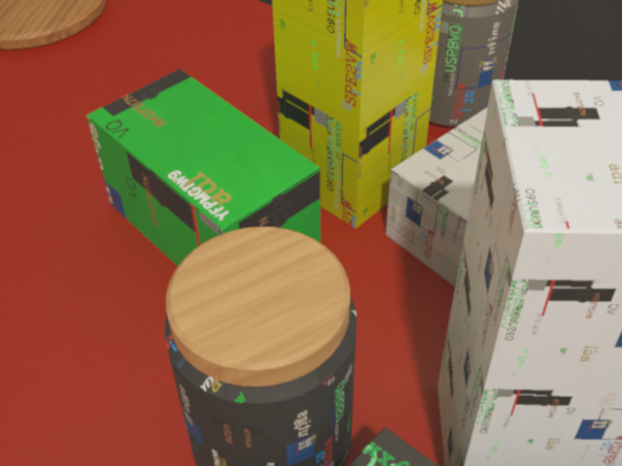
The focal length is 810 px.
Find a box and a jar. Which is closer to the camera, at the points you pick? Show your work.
Box: pixel (199, 168), depth: about 44.1 cm
Jar: pixel (263, 349), depth: about 30.4 cm
Compare the depths: 30.4 < 44.1
Answer: jar
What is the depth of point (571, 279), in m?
0.252
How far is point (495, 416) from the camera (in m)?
0.312
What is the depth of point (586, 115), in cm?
27.3
